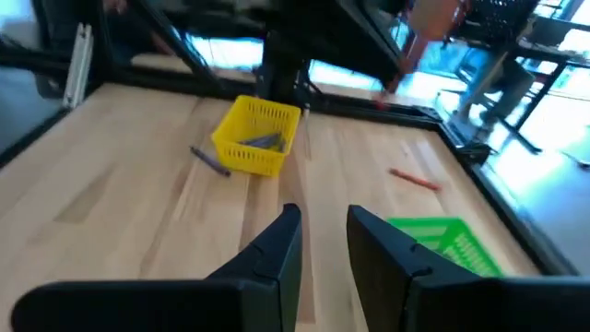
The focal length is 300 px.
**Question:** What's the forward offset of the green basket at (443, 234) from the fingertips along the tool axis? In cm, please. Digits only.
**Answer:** 23.4

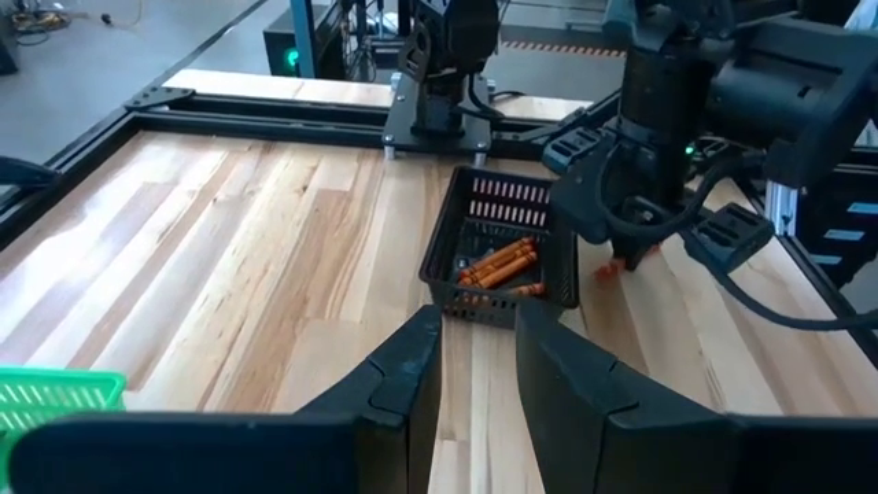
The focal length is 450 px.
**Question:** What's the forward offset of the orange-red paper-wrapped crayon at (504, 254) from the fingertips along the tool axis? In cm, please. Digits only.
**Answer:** 27.6

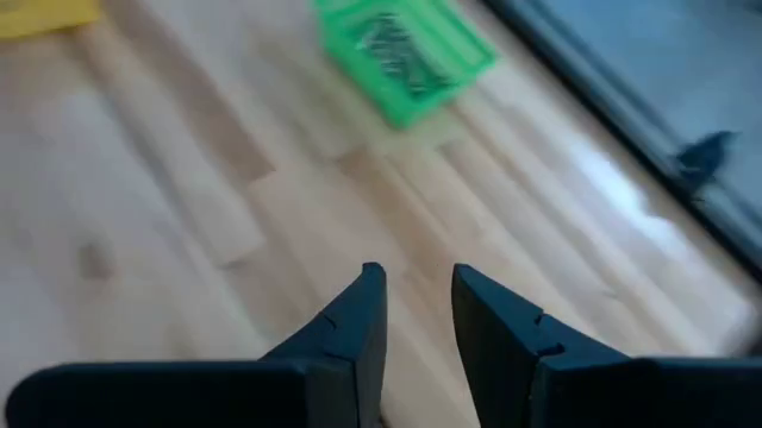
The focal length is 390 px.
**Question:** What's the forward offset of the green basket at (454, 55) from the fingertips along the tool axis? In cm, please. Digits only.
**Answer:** 32.7

